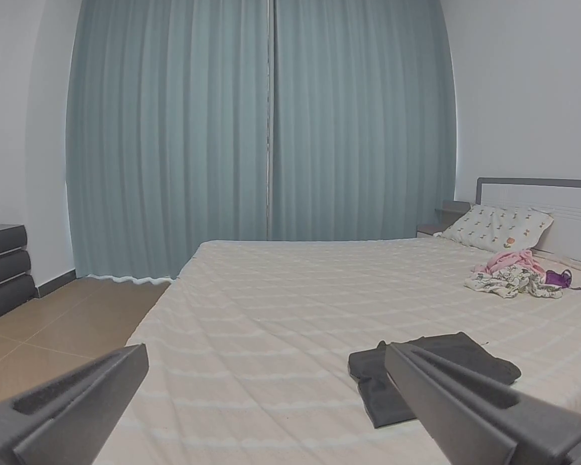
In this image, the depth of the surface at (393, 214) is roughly 82.6 inches.
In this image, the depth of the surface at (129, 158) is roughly 68.3 inches.
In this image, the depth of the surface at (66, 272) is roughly 67.0 inches.
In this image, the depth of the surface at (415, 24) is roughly 71.0 inches.
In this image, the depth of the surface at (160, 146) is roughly 69.2 inches.
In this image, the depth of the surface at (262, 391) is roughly 16.6 inches.
